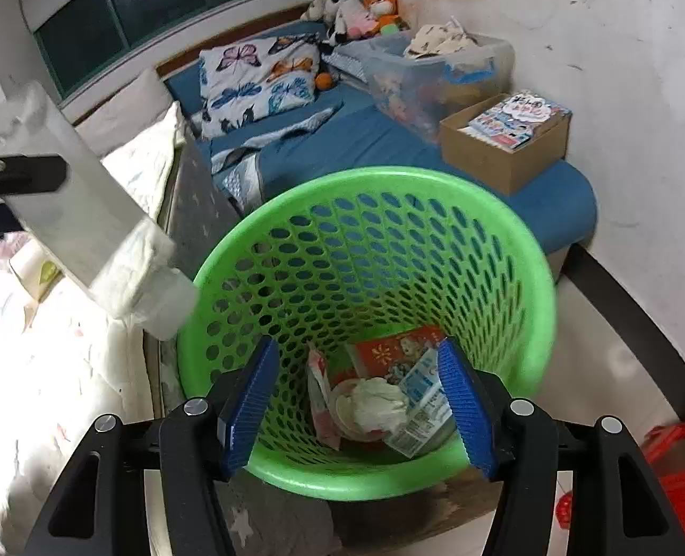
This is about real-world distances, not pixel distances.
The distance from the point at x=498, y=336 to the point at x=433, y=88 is 25.8 in.
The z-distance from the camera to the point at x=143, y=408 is 6.2 in.
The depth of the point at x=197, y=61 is 49.4 in.
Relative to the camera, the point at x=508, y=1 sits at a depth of 20.0 in.
